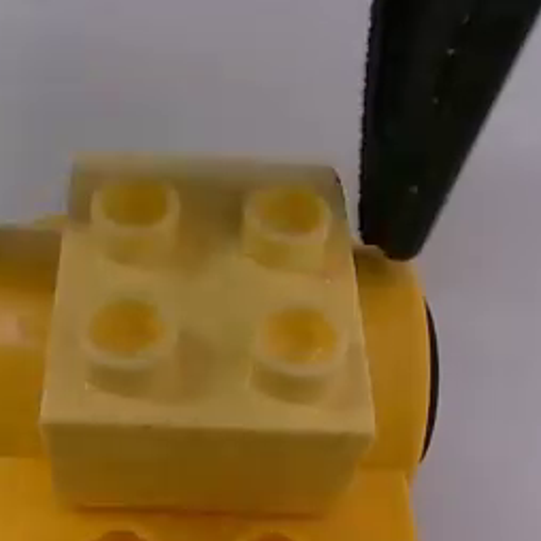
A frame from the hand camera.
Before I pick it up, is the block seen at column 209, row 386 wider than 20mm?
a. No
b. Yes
b

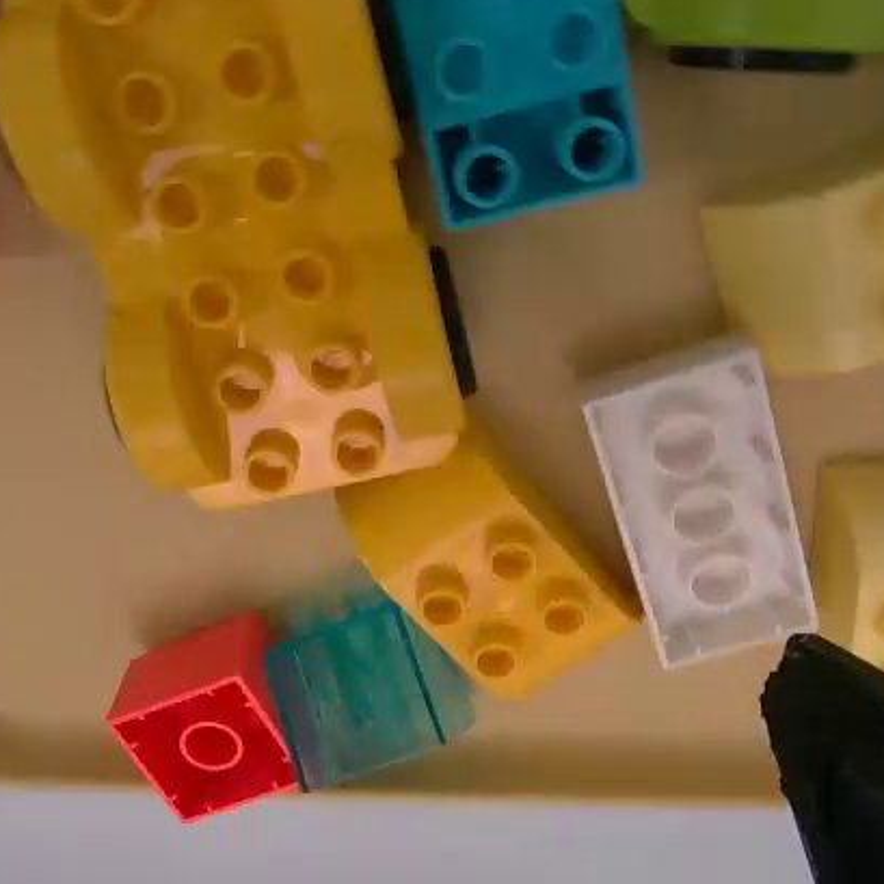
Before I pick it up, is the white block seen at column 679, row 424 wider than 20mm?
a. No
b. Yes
b

